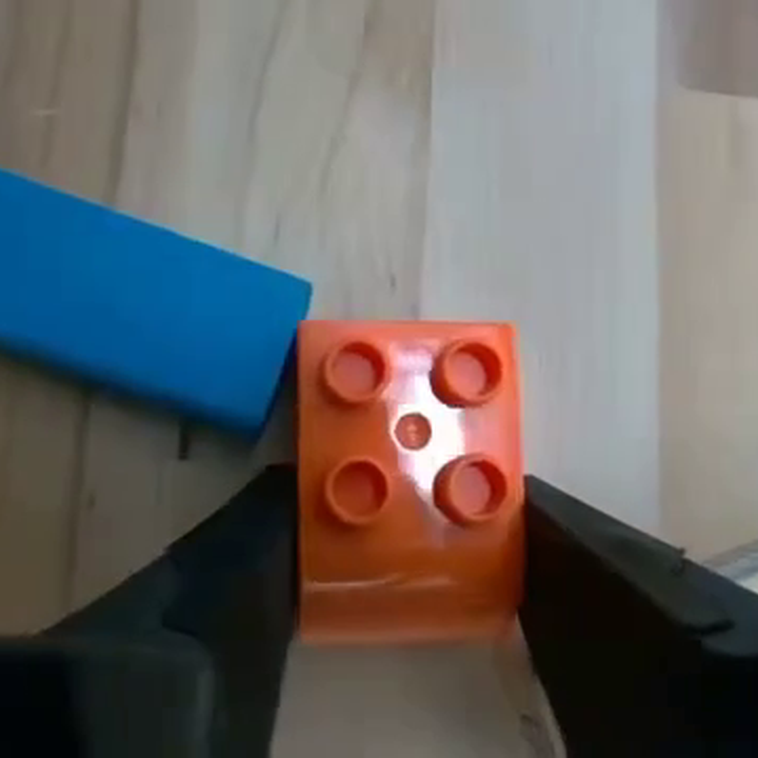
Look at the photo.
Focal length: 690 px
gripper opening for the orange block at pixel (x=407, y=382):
30 mm
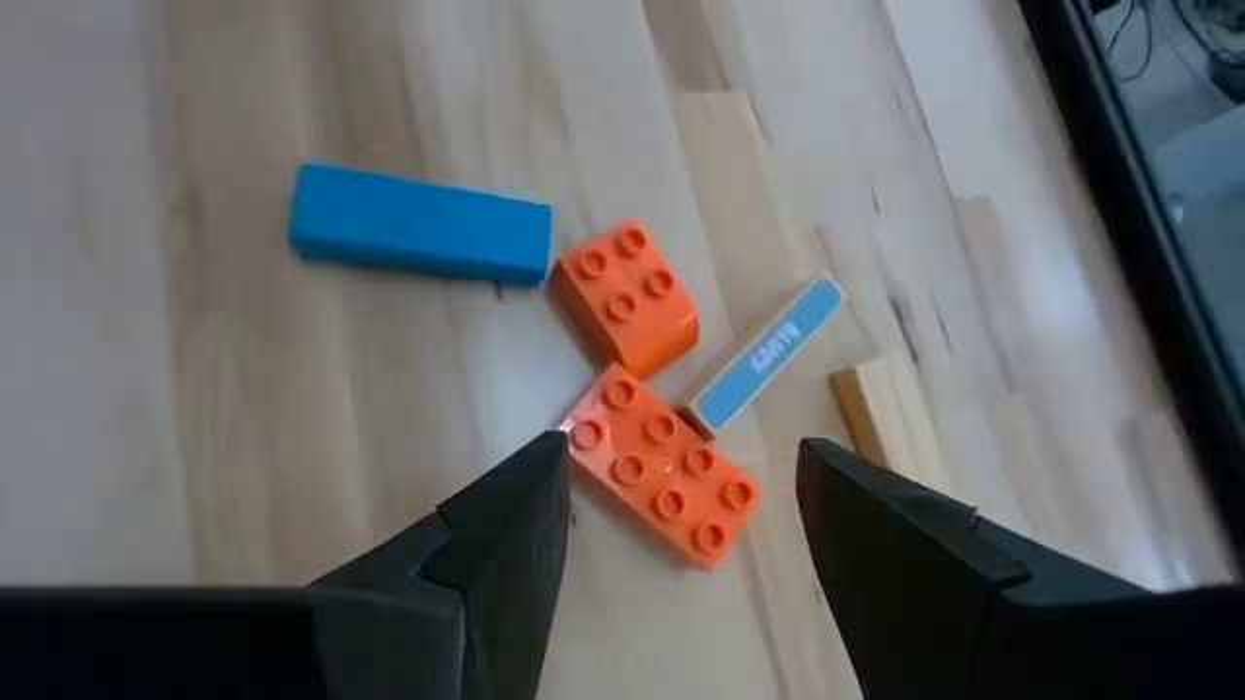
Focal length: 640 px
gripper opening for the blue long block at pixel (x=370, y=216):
26 mm
